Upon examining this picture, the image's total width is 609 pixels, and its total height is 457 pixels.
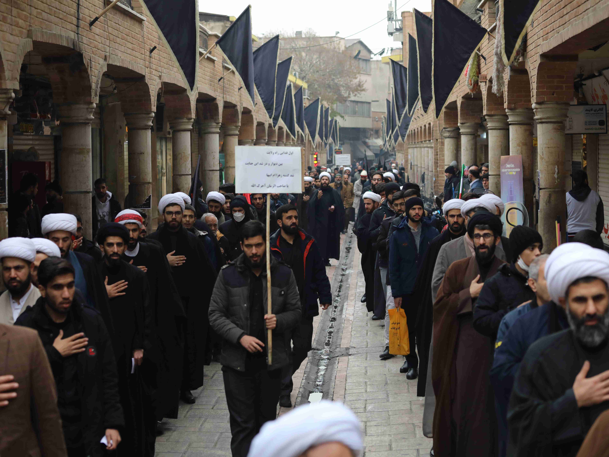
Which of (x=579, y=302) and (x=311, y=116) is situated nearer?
(x=579, y=302)

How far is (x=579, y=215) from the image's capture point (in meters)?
11.1

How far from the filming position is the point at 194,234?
7.81 metres

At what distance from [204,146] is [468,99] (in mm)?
6758

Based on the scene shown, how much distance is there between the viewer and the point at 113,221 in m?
9.54

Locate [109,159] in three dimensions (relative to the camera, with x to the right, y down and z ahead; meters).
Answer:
(-4.72, -1.68, 19.54)

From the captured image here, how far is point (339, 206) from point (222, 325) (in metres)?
10.4

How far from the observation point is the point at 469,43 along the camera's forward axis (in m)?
12.9

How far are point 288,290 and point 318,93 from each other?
2423 inches

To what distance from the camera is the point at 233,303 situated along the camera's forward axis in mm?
5156

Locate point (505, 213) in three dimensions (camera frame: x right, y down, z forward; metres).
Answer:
(2.49, -0.19, 10.06)

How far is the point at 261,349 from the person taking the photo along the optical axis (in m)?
5.01

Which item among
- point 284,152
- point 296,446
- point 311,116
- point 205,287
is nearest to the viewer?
point 296,446

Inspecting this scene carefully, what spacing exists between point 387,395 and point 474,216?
288 centimetres

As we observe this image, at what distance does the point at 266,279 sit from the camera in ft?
17.5

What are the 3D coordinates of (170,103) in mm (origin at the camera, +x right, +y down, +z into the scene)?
(-2879, -2692, 17355)

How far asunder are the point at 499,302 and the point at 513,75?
28.4 ft

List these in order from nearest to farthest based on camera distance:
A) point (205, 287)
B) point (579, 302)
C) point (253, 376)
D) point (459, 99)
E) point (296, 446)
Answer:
point (296, 446) < point (579, 302) < point (253, 376) < point (205, 287) < point (459, 99)

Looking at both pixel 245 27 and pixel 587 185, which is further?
pixel 245 27

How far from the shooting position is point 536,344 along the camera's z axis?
2.98 meters

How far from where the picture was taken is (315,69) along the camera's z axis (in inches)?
2609

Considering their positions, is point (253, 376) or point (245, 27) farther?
point (245, 27)

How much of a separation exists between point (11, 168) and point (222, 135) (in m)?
15.5
